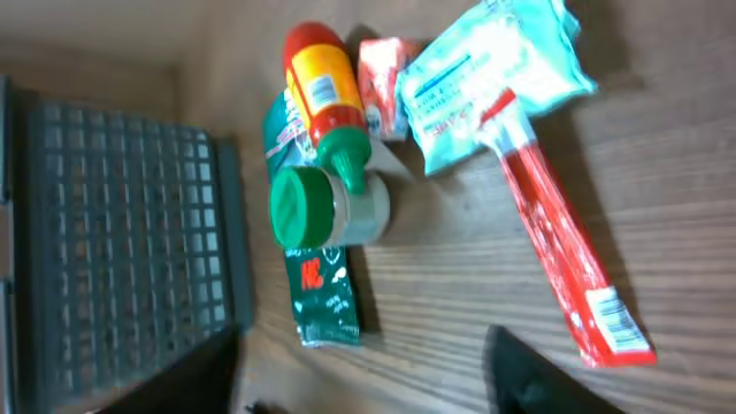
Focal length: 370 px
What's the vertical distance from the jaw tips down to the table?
To bring its tips level with the table, the hand must descend 159 mm.

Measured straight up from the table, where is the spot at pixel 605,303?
Relative to the table, the height of the spot at pixel 605,303 is 19 mm.

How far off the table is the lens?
The lens's height over the table is 216 mm.

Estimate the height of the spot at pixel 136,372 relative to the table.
Relative to the table, the height of the spot at pixel 136,372 is 161 mm.

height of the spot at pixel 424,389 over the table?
The spot at pixel 424,389 is 0 mm above the table.

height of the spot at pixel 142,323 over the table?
The spot at pixel 142,323 is 151 mm above the table.

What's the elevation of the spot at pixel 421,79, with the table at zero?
Measured up from the table, the spot at pixel 421,79 is at 36 mm.

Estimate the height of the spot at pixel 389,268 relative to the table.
Relative to the table, the height of the spot at pixel 389,268 is 0 mm.

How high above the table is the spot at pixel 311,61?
Relative to the table, the height of the spot at pixel 311,61 is 57 mm.

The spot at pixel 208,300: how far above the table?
Measured up from the table, the spot at pixel 208,300 is at 67 mm.

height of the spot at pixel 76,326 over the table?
Measured up from the table, the spot at pixel 76,326 is at 218 mm.

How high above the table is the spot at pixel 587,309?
Measured up from the table, the spot at pixel 587,309 is at 19 mm.

